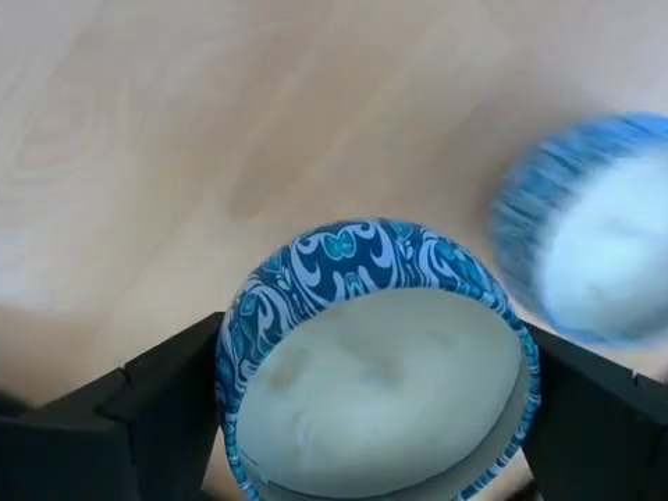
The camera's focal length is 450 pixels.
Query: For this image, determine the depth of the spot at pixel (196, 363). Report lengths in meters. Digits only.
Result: 0.080
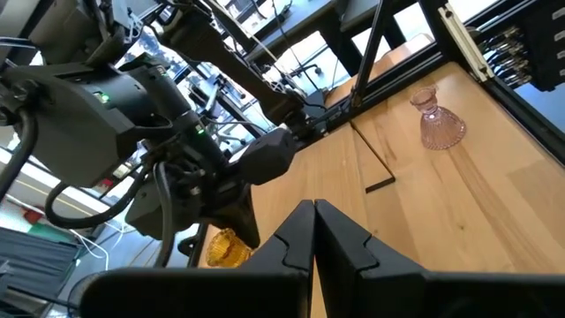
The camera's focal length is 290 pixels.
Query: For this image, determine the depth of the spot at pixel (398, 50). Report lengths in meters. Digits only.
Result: 0.714
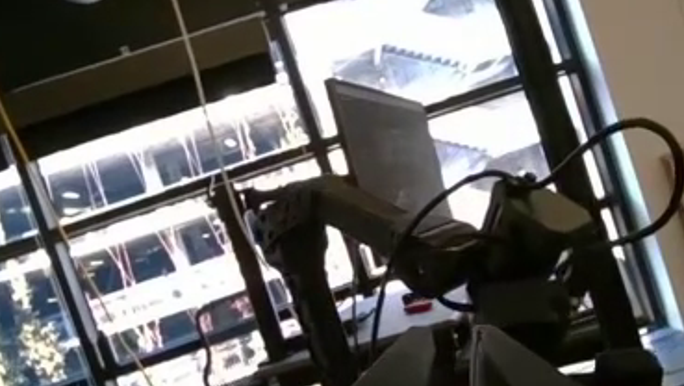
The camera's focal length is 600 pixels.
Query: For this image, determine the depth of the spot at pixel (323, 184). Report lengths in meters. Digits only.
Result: 0.674
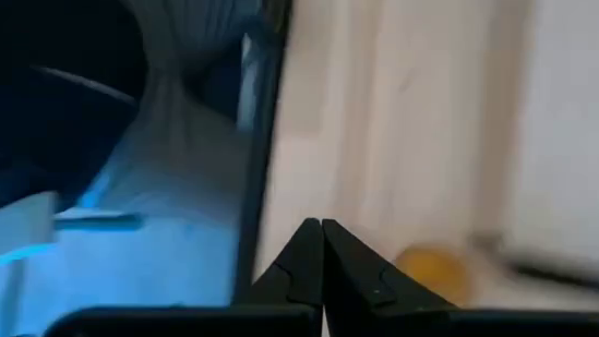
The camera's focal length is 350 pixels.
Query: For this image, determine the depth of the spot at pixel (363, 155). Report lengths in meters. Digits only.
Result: 0.338
